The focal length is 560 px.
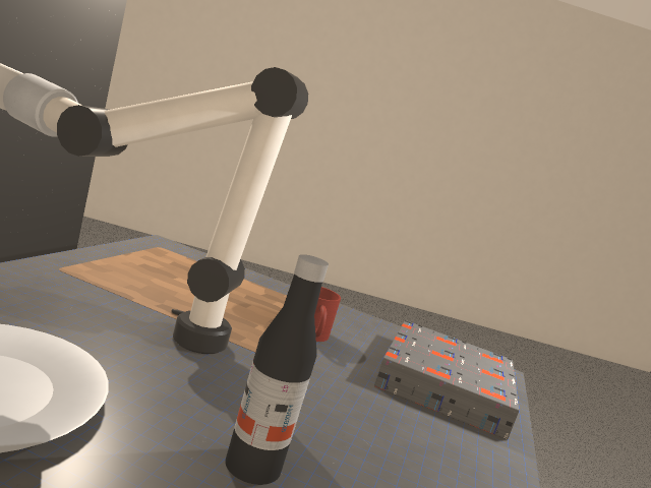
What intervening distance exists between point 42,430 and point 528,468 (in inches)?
23.47

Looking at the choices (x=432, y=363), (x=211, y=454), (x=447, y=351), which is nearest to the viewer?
(x=211, y=454)

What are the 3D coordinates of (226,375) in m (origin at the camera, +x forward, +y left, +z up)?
(0.758, 0.134, -0.178)

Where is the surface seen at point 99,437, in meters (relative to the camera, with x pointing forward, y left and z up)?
(0.560, 0.226, -0.194)

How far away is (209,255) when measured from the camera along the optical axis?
79.1cm

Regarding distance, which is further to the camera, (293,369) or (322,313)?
(322,313)

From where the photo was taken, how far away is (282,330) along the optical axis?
0.536m

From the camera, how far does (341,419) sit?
733mm

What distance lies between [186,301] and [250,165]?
33.2 centimetres

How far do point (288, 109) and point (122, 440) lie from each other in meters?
0.434

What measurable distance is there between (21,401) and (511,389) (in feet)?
2.204

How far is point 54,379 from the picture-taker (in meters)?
0.625

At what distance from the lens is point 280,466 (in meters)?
0.571

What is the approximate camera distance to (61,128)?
0.696m

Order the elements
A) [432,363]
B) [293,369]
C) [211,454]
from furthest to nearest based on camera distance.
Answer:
[432,363] > [211,454] > [293,369]

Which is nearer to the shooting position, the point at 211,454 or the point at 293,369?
the point at 293,369

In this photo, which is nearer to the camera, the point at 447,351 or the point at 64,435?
the point at 64,435

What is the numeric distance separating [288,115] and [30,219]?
78.1 centimetres

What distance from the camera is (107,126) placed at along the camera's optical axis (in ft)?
2.291

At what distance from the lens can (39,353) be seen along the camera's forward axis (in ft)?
2.166

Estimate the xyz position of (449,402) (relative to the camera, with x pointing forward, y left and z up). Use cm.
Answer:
(82.9, -18.3, -23.4)

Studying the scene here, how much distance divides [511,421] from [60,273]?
74.9 centimetres

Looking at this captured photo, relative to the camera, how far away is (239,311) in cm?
99.8
